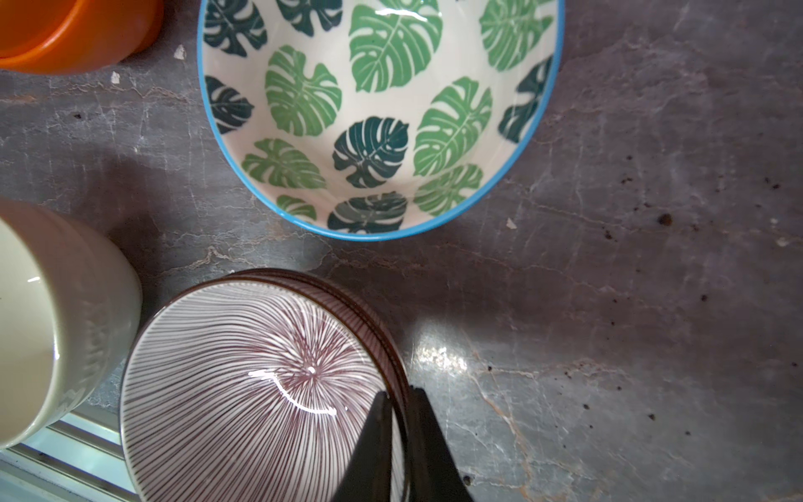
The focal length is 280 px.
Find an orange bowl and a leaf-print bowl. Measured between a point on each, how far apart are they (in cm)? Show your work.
Orange bowl: pixel (85, 34), depth ≈ 12.4 cm
Leaf-print bowl: pixel (374, 105), depth ≈ 13.7 cm
Offset across the image ≈ 12.9 cm
Depth offset = 13.7 − 12.4 = 1.3 cm
Distance = √(offset across the image² + depth offset²) = √(12.9² + 1.3²) = 13.0 cm
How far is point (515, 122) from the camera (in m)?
0.09
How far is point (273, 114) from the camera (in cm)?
12.2
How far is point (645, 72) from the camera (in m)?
0.14
